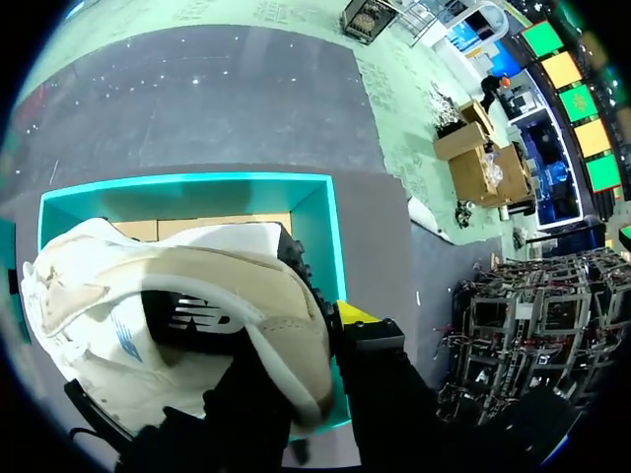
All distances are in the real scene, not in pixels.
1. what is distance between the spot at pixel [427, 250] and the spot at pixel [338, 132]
roughly 1.16 m
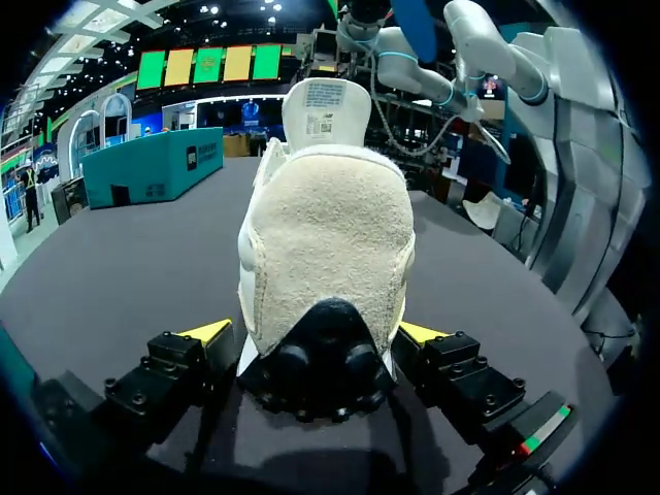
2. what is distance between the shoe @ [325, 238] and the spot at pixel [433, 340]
roughly 0.06 m
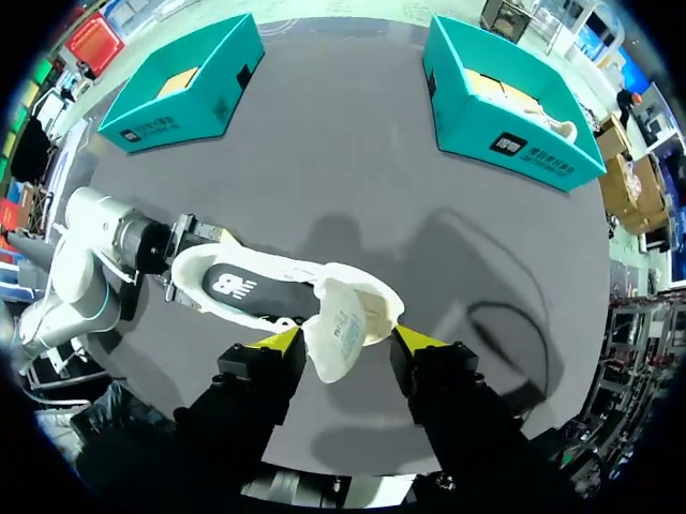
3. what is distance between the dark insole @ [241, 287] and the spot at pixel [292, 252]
roughly 0.09 m
